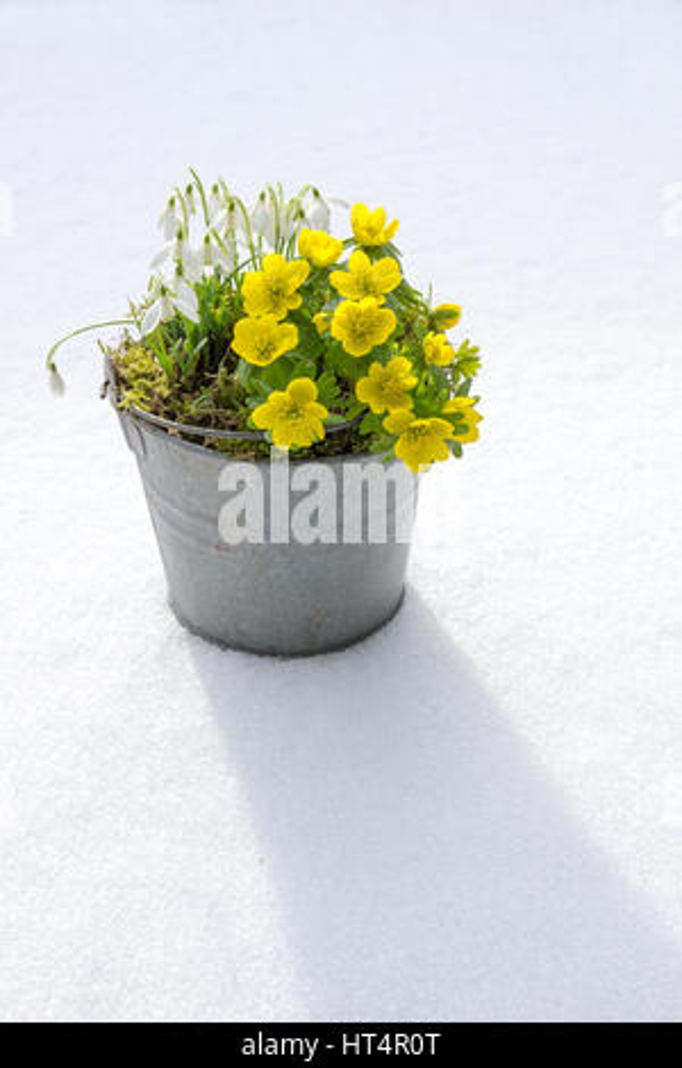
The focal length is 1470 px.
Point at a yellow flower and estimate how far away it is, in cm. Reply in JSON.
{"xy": [292, 414], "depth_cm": 71.9}
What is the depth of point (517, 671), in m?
0.858
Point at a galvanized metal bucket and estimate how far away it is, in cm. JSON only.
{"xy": [269, 569], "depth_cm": 79.7}
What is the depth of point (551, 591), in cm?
90.9
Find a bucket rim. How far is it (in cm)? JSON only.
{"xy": [187, 426], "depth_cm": 73.9}
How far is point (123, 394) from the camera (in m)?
0.768
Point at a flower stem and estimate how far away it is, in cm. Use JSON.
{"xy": [76, 332], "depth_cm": 72.8}
